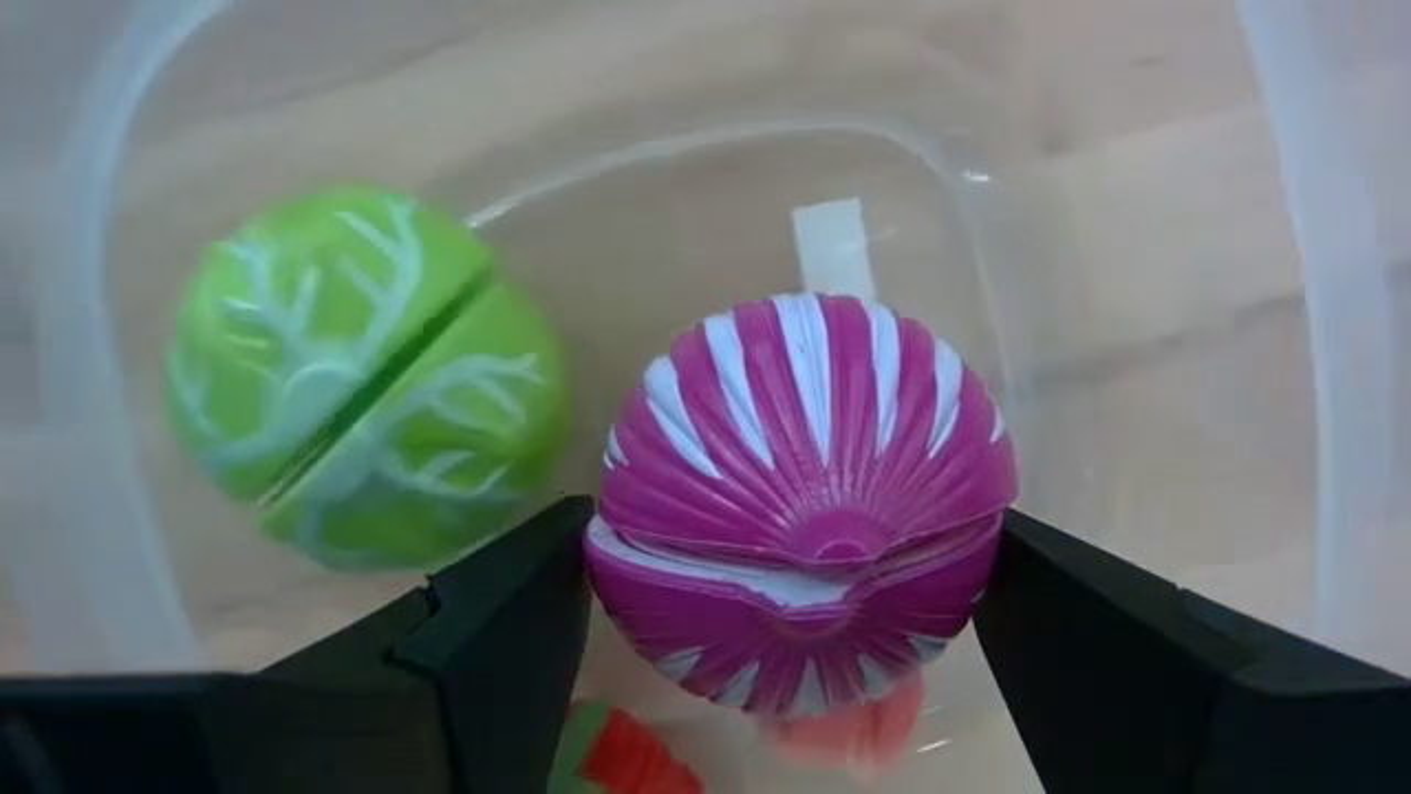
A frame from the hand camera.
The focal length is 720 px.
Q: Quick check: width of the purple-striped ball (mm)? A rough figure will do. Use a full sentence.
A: The real width of the purple-striped ball is roughly 48 millimetres.
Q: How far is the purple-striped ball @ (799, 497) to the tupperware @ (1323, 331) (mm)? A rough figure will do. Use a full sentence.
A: In the real scene, the purple-striped ball and the tupperware are separated by 130 millimetres, point to point.
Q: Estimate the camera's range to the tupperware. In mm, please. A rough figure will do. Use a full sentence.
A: The estimated depth of the tupperware from the camera is 139 millimetres.
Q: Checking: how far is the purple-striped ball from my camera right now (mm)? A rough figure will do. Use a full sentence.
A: Seen from the camera, the purple-striped ball lies at a depth of 76 millimetres.
